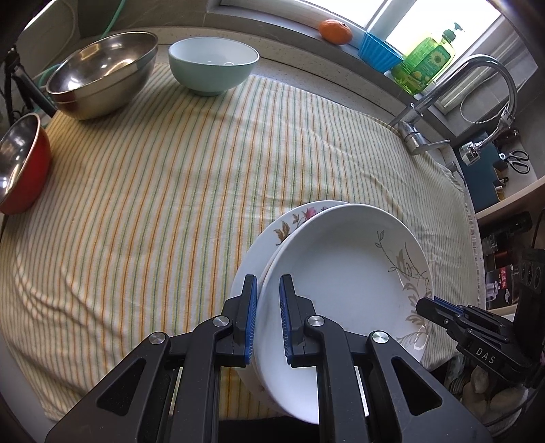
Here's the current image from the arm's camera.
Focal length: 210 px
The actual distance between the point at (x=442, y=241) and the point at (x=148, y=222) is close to 17 inches.
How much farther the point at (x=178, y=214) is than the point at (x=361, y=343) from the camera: 4 inches.
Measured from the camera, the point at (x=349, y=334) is 3 inches away.
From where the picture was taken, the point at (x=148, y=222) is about 6 inches away.
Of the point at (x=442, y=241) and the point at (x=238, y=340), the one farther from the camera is the point at (x=442, y=241).
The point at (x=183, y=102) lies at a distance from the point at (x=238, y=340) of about 10 inches.
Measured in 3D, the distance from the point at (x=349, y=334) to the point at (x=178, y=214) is 6 inches.
